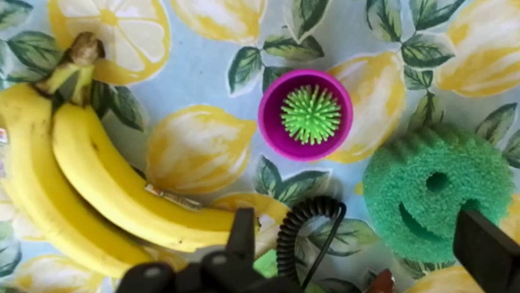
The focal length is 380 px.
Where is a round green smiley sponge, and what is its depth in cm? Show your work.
Location: (438, 172)
Edges: (378, 235), (489, 143)
Size in the image = sqrt((489 - 378)^2 + (235 - 143)^2) = 144 px
True size: about 9.5 cm
Depth = focal length * true size / size in the image = 380 * 9.5 / 144 = 25.1 cm
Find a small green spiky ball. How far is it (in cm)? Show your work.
Location: (310, 110)
Edges: (281, 115), (340, 115)
Size in the image = 340 - 281 = 59 px
True size: about 3.9 cm
Depth = focal length * true size / size in the image = 380 * 3.9 / 59 = 25.1 cm
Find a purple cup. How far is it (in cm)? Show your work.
Location: (303, 153)
Edges: (257, 115), (352, 115)
Size in the image = 352 - 257 = 95 px
True size: about 6.2 cm
Depth = focal length * true size / size in the image = 380 * 6.2 / 95 = 24.8 cm
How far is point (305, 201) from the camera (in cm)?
29.5
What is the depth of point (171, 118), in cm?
27.3
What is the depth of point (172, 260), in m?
0.32
